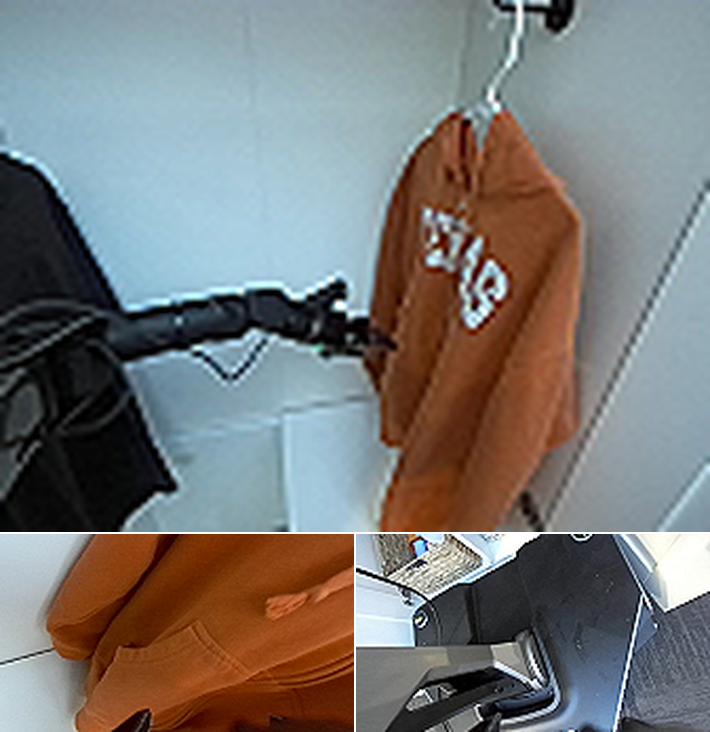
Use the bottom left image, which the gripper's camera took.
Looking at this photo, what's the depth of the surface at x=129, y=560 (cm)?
Its depth is about 21.6 cm.
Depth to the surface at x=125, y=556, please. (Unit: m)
It's about 0.212 m away.
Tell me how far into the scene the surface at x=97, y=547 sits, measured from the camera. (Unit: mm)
Looks like 215 mm.
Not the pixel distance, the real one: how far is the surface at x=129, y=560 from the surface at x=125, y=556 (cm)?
Best guess: 0.6 cm.
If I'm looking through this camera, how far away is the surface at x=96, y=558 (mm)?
It's 220 mm away.
